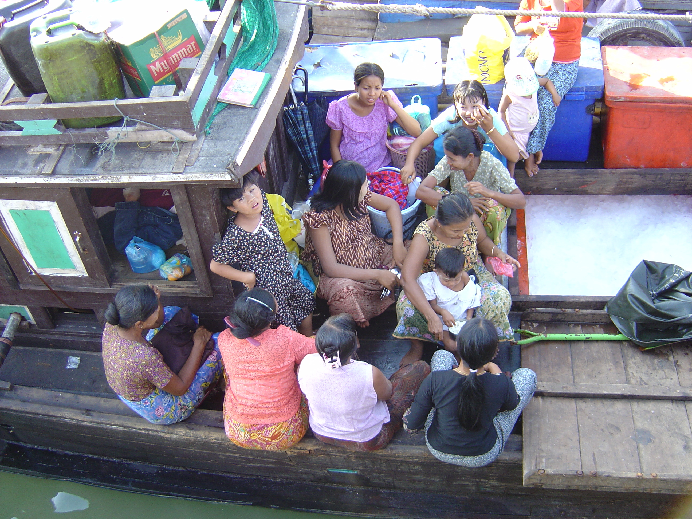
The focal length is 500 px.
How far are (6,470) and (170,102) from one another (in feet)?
12.1

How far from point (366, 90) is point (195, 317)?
209cm

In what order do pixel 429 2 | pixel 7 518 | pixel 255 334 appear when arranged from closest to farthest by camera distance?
pixel 255 334 → pixel 7 518 → pixel 429 2

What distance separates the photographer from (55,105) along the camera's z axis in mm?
2531

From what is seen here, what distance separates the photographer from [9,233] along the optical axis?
10.5 feet

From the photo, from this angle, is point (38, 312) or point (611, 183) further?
point (611, 183)

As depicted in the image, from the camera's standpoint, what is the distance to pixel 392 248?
379 centimetres

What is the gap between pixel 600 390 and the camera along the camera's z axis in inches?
115

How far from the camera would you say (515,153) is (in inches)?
149

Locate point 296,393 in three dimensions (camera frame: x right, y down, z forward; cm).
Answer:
(-29, 78, 295)

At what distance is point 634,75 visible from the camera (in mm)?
4328

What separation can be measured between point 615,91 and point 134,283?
13.1ft

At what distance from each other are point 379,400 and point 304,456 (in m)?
0.67

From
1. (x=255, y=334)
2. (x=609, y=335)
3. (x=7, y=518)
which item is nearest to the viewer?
(x=255, y=334)

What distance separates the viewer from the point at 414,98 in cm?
442

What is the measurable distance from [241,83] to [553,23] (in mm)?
2730

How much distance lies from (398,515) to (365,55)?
13.1 feet

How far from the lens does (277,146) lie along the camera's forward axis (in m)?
4.09

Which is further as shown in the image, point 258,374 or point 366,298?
point 366,298

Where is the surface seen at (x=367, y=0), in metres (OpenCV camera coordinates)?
(0.32, -3.95, 7.70)

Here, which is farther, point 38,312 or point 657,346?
point 38,312

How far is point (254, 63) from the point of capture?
3283mm

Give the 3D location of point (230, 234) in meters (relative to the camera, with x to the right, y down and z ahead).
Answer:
(-0.68, -0.15, 2.97)
